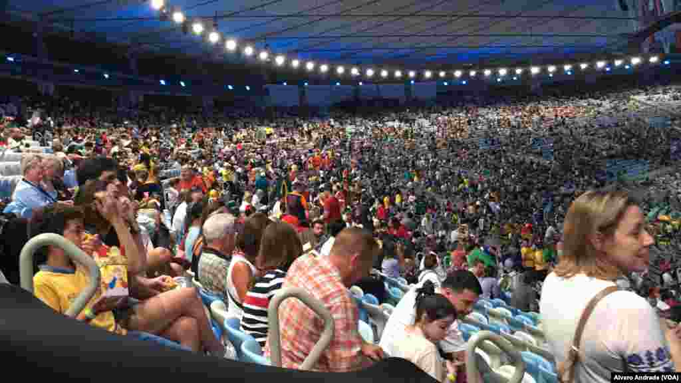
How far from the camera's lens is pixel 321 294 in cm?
254

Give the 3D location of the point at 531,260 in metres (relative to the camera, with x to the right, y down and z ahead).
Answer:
(3.50, 1.26, 12.81)

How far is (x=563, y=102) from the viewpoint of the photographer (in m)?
45.5

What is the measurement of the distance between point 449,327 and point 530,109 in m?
42.1

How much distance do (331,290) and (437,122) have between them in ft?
131

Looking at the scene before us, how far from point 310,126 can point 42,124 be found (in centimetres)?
2140

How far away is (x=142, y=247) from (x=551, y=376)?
2.22m

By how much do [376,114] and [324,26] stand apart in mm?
18420

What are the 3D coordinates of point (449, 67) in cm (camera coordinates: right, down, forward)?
(755, -855, 4816)

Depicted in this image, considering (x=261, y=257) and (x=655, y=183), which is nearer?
(x=261, y=257)

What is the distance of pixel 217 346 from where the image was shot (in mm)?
2998

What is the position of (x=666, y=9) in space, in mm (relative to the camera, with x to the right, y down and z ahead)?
(15403, -8589, 32969)

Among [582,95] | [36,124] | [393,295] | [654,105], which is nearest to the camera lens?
[393,295]

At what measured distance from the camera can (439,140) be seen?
3316cm

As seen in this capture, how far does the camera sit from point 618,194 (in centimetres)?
197

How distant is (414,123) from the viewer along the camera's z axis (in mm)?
42500

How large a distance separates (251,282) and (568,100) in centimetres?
4569

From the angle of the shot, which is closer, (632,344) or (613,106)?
(632,344)

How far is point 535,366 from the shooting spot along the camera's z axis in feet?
12.3

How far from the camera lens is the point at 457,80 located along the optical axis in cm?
5441

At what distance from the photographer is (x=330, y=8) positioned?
27.5 m

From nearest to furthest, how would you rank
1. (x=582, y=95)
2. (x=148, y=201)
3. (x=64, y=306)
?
(x=64, y=306)
(x=148, y=201)
(x=582, y=95)
